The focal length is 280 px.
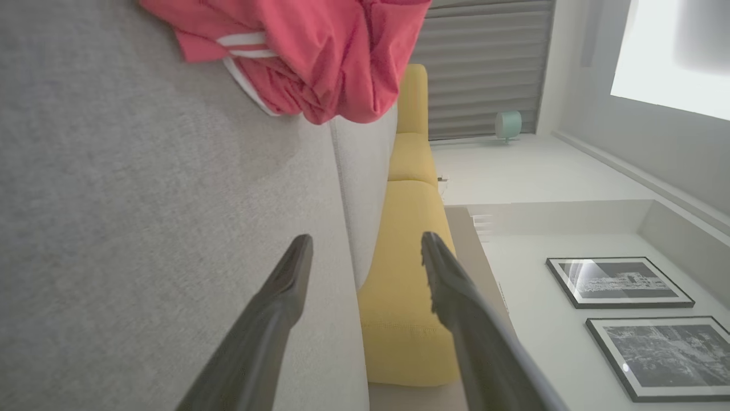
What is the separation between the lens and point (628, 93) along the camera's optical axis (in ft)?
7.682

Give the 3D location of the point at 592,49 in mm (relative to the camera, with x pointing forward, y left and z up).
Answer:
(2764, -2357, 1744)

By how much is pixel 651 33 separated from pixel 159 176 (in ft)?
11.243

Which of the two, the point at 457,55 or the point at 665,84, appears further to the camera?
the point at 457,55

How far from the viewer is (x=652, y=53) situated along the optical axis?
6.831ft

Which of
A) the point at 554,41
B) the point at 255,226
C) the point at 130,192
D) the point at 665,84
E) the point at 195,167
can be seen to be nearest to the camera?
the point at 130,192

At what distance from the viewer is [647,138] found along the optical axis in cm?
214.9

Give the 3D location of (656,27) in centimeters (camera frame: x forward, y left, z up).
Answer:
(202.9, -229.9, 150.7)

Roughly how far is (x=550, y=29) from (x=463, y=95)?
3.595ft

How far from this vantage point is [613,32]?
245.1cm

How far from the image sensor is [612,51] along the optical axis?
8.145ft

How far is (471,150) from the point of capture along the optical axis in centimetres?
312.1

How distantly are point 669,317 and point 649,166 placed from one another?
1454 millimetres

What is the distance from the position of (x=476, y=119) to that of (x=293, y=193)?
3.788 metres

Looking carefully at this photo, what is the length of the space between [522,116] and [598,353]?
10.053ft

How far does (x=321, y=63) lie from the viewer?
0.183 metres

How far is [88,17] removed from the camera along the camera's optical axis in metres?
0.099

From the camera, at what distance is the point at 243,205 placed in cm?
18.8

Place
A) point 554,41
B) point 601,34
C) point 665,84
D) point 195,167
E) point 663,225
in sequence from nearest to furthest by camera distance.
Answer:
point 195,167
point 663,225
point 665,84
point 601,34
point 554,41

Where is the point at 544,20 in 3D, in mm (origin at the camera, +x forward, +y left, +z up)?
(2953, -1968, 2171)

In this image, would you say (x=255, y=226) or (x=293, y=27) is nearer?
(x=293, y=27)

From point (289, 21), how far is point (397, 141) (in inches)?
94.99
